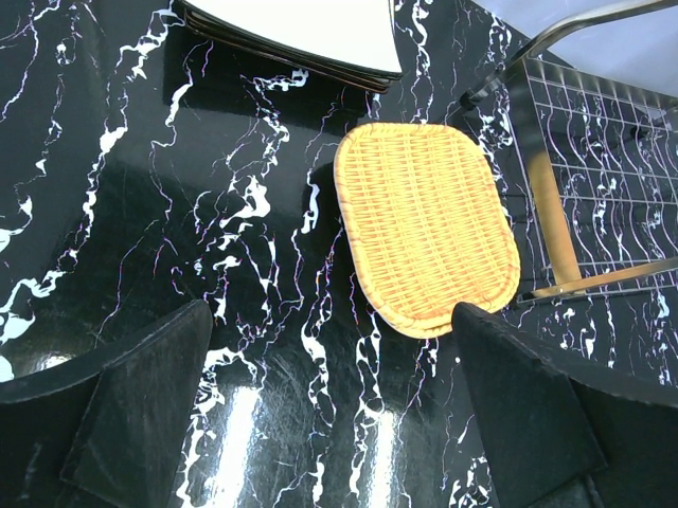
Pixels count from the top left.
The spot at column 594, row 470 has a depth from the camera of 69 mm.
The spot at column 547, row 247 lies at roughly 446 mm from the camera.
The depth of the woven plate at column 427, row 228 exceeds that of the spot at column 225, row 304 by 82 mm.
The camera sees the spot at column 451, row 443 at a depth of 395 mm.
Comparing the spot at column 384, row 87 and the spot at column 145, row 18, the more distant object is the spot at column 384, row 87.
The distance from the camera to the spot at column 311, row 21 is 379 mm.
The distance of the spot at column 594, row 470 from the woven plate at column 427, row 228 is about 359 mm.
